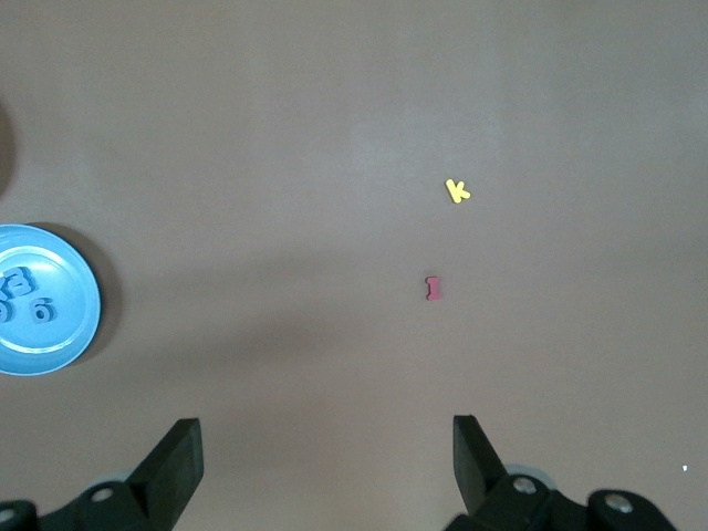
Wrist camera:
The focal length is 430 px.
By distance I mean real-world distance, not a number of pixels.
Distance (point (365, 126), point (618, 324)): 45.6 cm
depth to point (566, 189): 58.0 cm
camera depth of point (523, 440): 63.1 cm
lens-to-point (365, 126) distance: 55.5 cm
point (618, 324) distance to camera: 61.2 cm
